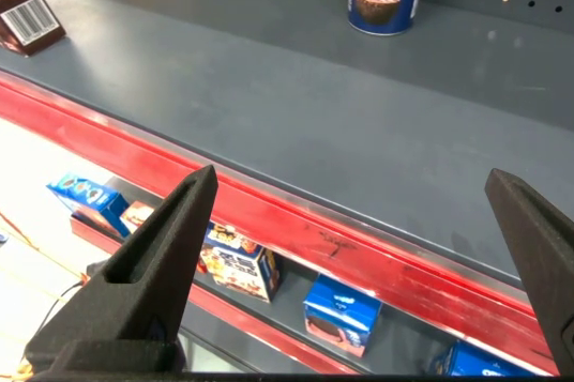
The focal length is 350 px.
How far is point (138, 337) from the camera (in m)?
0.069
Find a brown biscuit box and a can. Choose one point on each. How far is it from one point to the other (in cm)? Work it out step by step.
Brown biscuit box: at (25, 28), depth ≈ 31.7 cm
Can: at (379, 14), depth ≈ 34.4 cm
Difference in the image plane ≈ 32.9 cm
Depth difference = 34.4 - 31.7 = 2.7 cm
Distance = √(difference in the image plane² + depth difference²) = √(32.9² + 2.7²) = 33.0 cm
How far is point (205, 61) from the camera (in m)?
0.319
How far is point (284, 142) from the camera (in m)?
0.263
